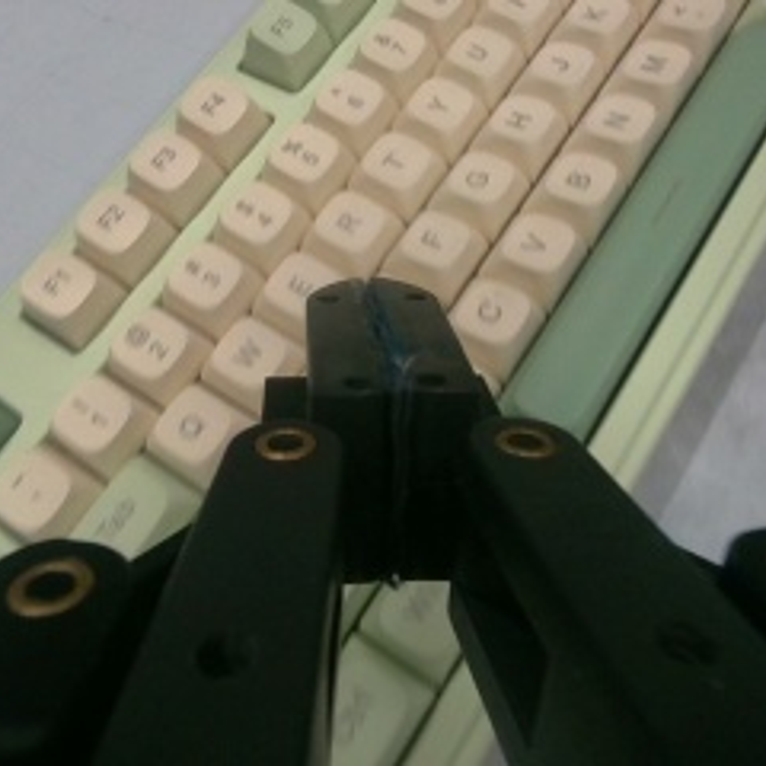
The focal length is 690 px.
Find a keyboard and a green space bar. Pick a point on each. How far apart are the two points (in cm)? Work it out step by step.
Keyboard: pixel (534, 154), depth ≈ 15.5 cm
Green space bar: pixel (579, 355), depth ≈ 13.4 cm
Gap across the image ≈ 4.6 cm
Depth gap = 15.5 − 13.4 = 2.1 cm
Straight-line distance = √(gap across the image² + depth gap²) = √(4.6² + 2.1²) = 5.1 cm
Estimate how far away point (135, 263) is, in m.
0.16
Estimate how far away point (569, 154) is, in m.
0.15
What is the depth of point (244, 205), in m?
0.15
